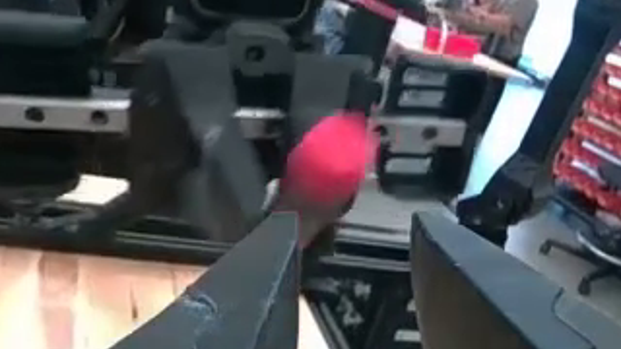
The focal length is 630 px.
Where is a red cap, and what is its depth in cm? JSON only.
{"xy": [330, 156], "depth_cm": 12.0}
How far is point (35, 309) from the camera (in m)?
0.526
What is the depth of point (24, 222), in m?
0.611
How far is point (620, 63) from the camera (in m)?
3.776
